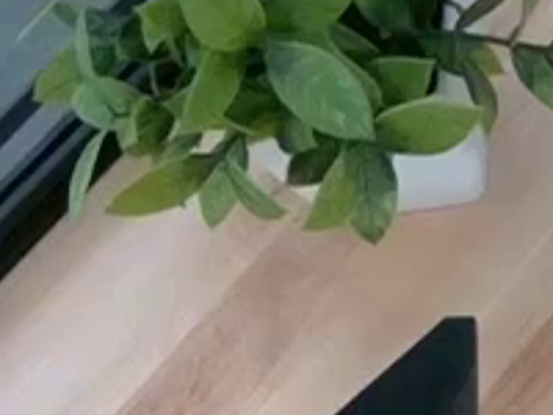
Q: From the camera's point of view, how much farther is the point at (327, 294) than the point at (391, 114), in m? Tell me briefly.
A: Around 0.111 metres, I think.
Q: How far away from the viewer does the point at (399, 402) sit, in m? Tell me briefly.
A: About 0.080 metres.
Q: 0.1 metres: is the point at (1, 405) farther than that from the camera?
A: Yes.
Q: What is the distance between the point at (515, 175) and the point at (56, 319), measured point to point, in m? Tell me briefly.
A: Somewhere around 0.183 metres.
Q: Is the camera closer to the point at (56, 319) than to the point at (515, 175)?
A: No.
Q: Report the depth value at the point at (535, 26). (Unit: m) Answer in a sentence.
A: The camera is 0.323 metres from the point at (535, 26).
